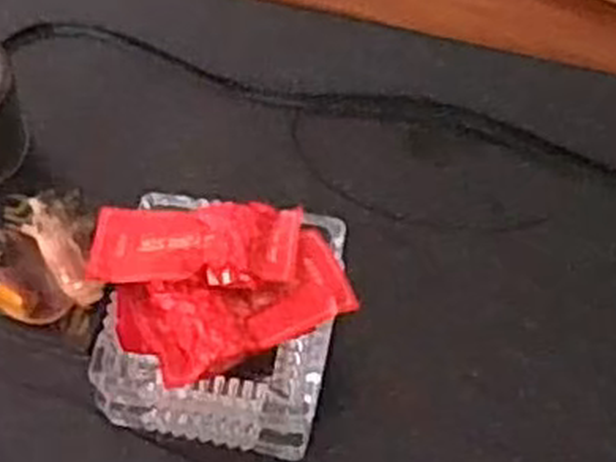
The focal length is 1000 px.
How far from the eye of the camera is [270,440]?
1.813 ft

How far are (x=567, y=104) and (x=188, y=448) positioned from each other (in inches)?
13.62

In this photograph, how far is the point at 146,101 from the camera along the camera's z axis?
70.0 centimetres

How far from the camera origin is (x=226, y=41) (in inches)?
28.13

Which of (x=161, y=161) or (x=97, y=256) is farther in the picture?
(x=161, y=161)

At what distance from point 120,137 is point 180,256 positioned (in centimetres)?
18.0

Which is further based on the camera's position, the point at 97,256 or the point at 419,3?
the point at 419,3

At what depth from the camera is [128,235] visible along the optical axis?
55.1 cm

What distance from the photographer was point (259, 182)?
0.668 m

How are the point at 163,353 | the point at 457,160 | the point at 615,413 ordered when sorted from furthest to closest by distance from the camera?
1. the point at 457,160
2. the point at 615,413
3. the point at 163,353

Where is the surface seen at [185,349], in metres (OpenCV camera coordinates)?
(-0.064, 0.062, 0.519)

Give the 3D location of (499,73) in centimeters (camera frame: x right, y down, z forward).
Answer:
(13.5, -11.1, 70.4)

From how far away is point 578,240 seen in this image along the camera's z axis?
0.641 m

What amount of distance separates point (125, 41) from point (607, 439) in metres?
0.419

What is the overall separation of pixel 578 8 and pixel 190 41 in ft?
0.911

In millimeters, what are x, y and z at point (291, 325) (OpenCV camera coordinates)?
(-9, 50, 530)

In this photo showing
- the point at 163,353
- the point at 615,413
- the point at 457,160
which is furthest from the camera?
the point at 457,160

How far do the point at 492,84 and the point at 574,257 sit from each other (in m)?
0.141

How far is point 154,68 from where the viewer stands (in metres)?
0.709

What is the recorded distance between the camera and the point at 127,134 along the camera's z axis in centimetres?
69.0

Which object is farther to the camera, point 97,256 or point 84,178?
point 84,178

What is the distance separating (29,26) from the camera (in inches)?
27.97

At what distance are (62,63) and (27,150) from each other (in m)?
0.072
